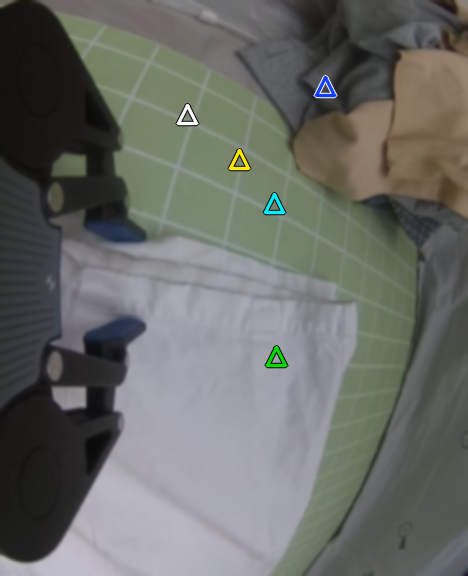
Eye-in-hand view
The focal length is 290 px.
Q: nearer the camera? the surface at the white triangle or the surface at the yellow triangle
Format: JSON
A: {"result": "surface at the white triangle"}
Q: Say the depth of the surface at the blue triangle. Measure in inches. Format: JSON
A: {"result_in": 8.5}
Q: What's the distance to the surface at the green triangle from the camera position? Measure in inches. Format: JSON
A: {"result_in": 8.2}
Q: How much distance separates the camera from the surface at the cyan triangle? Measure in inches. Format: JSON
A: {"result_in": 8.7}
